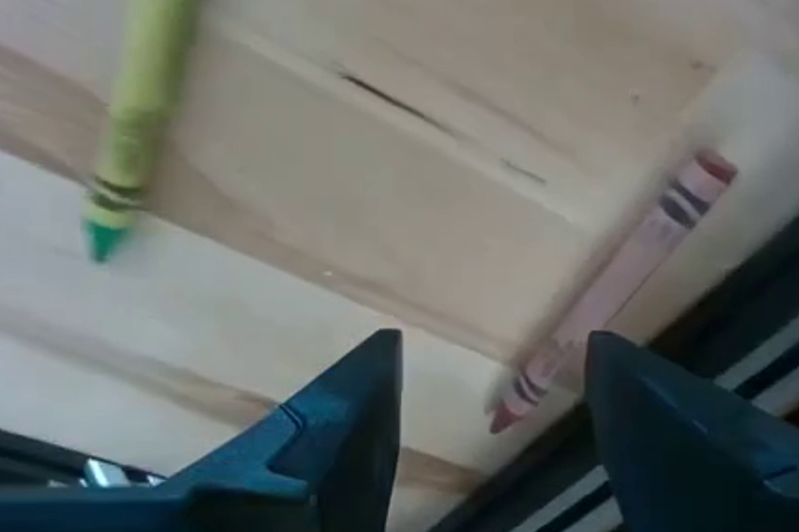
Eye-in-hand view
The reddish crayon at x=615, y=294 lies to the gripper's right.
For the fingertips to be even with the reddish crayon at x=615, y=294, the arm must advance 4.8cm.
